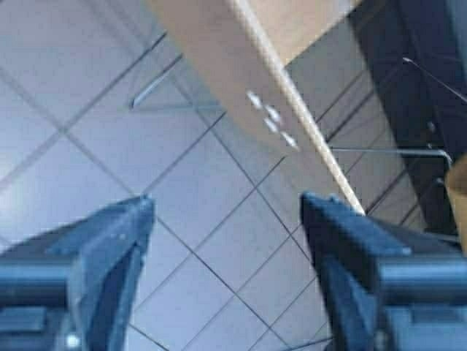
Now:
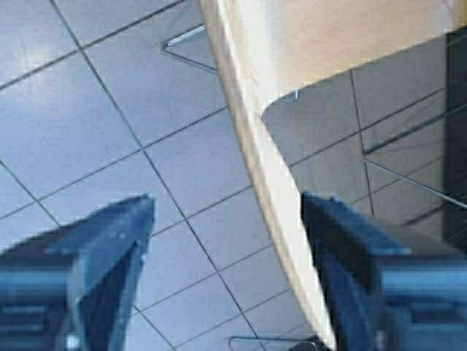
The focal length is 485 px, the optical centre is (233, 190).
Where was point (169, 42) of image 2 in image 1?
[134, 100]
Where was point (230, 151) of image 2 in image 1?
[212, 178]
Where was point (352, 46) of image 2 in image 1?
[285, 44]
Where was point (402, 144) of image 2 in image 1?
[351, 126]
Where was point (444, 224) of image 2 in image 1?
[413, 186]
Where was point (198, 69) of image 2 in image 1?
[163, 115]
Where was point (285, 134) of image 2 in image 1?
[252, 148]
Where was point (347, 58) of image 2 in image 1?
[284, 54]
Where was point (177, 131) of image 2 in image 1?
[162, 174]
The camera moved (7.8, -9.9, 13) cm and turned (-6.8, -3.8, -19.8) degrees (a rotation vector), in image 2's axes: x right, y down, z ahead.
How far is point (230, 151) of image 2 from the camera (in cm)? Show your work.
Same point in image 1: (212, 178)
Lens distortion: small
With the camera's turn undone = (212, 178) rotated by (6.8, 3.8, 19.8) degrees = (259, 120)
Shift in y = 120 - 151 = -31 px
Pixels from centre = 120 - 190 = -70 px
Depth = (focal length * move down - pixels from centre * move ahead) / shift = (485 * (-9.9) - (-70) * 13) / (-31) = (-4801.5 - (-910)) / (-31) = -3891.5 / (-31) = 125.5 cm
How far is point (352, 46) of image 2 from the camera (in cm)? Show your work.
Same point in image 1: (285, 44)
Lens distortion: small
With the camera's turn undone = (285, 44) rotated by (6.8, 3.8, 19.8) degrees = (379, 11)
Shift in y = 11 - 46 = -35 px
Pixels from centre = 11 - 190 = -179 px
Depth = (focal length * move down - pixels from centre * move ahead) / shift = (485 * (-9.9) - (-179) * 13) / (-35) = (-4801.5 - (-2327)) / (-35) = -2474.5 / (-35) = 70.7 cm
